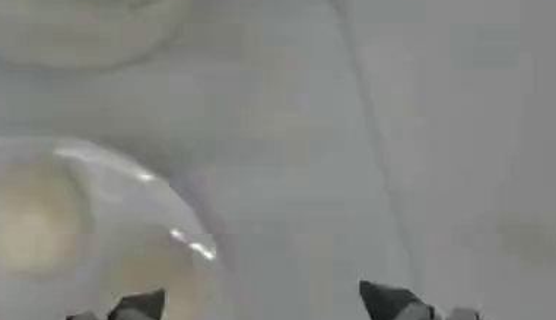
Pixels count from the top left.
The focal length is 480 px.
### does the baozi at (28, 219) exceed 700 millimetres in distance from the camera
nope

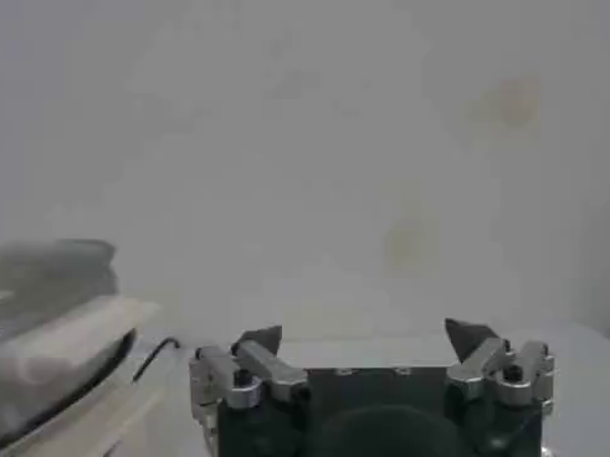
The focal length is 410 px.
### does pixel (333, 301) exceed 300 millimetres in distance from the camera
yep

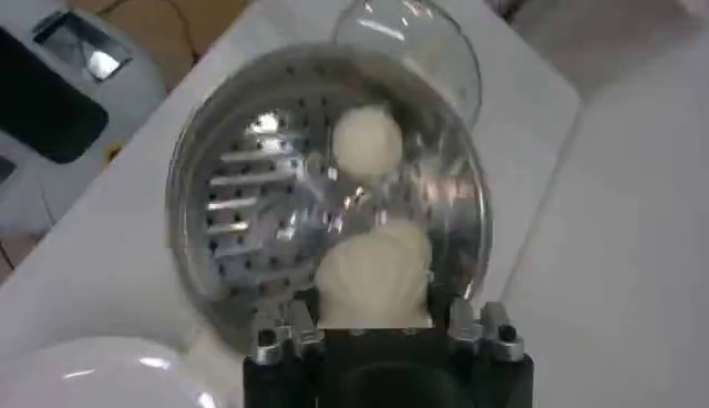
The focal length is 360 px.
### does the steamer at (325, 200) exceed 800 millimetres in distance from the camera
nope

